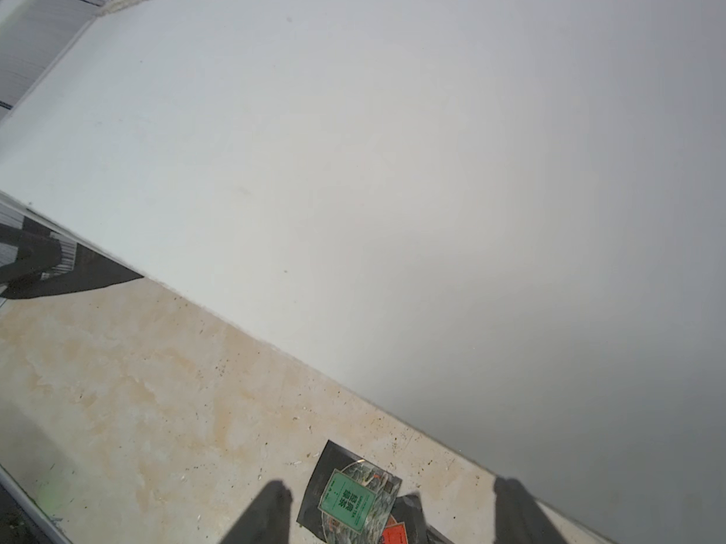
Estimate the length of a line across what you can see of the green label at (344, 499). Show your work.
Actual size ≈ 4.8 cm
Opposite edges: (325, 488), (367, 513)
Size in pixels = sqrt((367 - 325)^2 + (513 - 488)^2) = 49 px
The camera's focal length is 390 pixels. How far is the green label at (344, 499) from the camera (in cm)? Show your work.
Depth = focal length * actual size / size in pixels = 390 * 4.8 / 49 = 38.2 cm
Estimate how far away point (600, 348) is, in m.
0.11
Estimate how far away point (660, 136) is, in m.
0.13
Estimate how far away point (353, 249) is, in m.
0.13
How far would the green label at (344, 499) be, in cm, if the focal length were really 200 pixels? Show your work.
Depth = focal length * actual size / size in pixels = 200 * 4.8 / 49 = 19.6 cm
